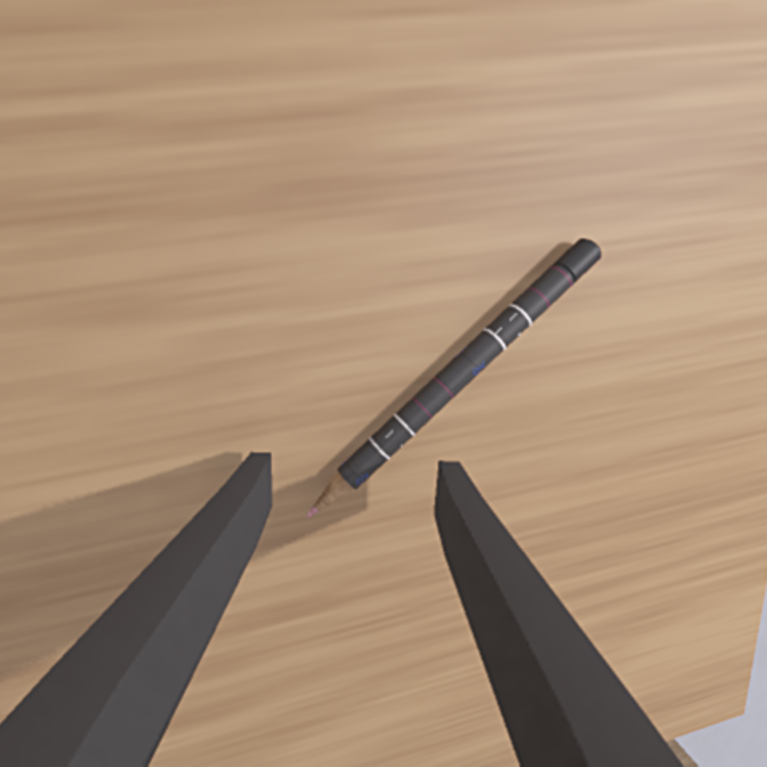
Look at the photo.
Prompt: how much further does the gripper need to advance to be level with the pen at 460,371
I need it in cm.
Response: 1.6 centimeters in the pointing direction.

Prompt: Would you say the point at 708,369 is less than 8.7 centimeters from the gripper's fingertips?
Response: no

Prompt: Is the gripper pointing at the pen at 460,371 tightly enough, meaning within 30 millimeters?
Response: no

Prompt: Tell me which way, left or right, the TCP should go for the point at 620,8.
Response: Right!

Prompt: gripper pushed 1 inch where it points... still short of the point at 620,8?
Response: yes

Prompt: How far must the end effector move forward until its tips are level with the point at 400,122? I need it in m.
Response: 0.021 meters or so.

